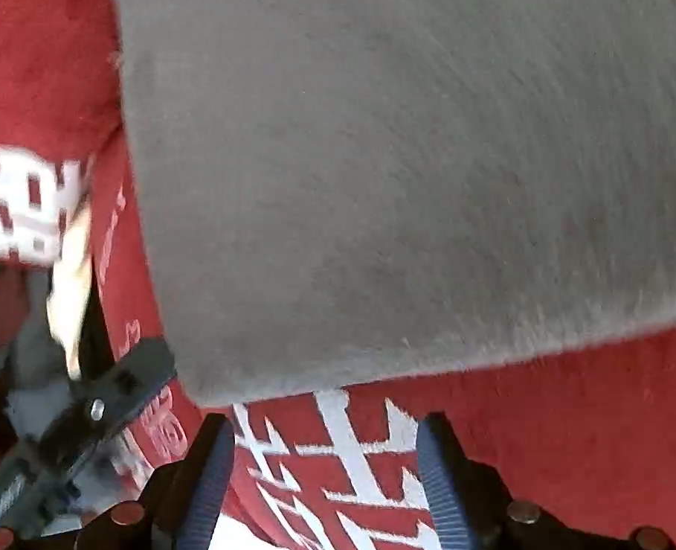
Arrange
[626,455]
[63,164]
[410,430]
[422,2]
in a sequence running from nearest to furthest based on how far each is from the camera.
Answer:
[626,455] < [422,2] < [410,430] < [63,164]

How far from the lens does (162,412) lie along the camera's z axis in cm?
51.2

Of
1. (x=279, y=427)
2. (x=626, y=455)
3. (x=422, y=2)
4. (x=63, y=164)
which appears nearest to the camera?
(x=626, y=455)

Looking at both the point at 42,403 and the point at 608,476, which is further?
the point at 42,403

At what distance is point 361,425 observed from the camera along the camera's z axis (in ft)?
0.56

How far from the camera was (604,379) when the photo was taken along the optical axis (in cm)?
9.3

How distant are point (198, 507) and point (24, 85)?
0.42 metres

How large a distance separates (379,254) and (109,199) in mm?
513

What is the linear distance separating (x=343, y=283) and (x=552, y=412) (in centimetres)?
7.4

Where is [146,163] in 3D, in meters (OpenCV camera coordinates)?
(-0.096, -0.058, 0.213)

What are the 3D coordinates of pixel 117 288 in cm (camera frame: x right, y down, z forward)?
(-29.4, 1.4, 56.0)

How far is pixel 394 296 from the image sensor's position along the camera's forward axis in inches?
5.18

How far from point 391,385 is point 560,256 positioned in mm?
79

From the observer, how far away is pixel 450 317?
120 millimetres

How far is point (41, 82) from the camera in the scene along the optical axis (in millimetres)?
330

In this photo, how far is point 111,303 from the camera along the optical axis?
1.949 ft

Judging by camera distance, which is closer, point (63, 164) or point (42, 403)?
point (63, 164)

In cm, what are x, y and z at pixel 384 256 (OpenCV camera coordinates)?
(1.4, -0.5, 13.3)

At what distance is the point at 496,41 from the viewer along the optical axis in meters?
0.10

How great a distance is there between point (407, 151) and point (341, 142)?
0.03 metres

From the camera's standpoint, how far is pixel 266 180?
0.16m

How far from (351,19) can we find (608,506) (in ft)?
0.52

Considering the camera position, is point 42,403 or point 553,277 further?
point 42,403
